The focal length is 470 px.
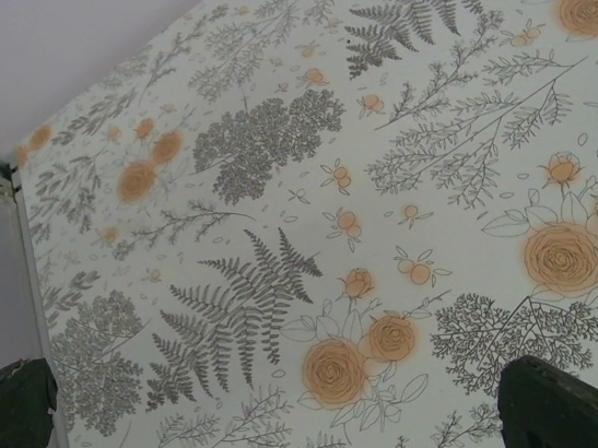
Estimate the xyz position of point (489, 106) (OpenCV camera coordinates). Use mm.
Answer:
(125, -78, 319)

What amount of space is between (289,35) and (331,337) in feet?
0.84

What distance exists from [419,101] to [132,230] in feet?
0.81

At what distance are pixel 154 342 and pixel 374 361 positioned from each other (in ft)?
0.53

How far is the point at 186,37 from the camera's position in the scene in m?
0.45

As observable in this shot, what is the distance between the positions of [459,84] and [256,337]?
0.22 meters

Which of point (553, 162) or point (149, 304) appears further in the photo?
point (149, 304)

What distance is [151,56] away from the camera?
1.519 feet

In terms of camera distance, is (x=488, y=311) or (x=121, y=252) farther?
(x=121, y=252)

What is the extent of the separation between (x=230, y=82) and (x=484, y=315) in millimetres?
277

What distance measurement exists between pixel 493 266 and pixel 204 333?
0.19 meters

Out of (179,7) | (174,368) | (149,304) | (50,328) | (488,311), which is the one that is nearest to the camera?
(488,311)

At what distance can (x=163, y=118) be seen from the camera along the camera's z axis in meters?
0.42

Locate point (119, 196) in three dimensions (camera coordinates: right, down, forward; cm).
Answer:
(-15.9, -2.5, 40.9)

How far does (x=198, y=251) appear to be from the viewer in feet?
1.18

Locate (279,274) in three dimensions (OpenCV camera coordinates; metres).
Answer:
(-0.014, 0.035, 0.329)

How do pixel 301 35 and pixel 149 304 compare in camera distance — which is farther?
pixel 301 35

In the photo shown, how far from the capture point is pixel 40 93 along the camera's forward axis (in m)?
0.47

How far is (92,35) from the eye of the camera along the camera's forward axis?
452 millimetres

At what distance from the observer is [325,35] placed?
39.1 cm

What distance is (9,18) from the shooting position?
404mm

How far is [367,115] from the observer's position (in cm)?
34.9

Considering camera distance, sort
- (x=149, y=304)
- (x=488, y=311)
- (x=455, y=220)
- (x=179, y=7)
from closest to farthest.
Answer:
(x=488, y=311), (x=455, y=220), (x=149, y=304), (x=179, y=7)
